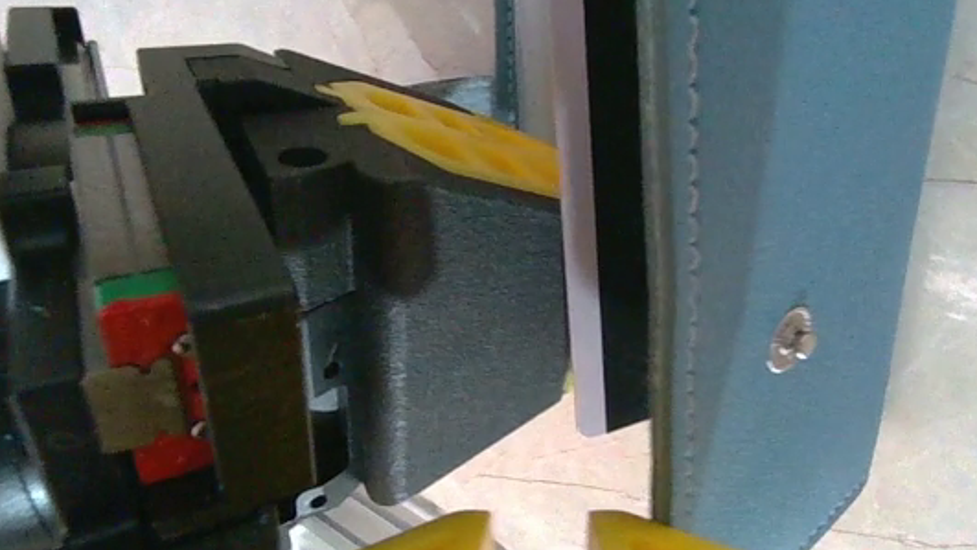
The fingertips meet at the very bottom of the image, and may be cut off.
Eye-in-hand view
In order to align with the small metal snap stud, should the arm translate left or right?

right

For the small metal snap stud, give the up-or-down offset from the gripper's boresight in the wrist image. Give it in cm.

2.2 up

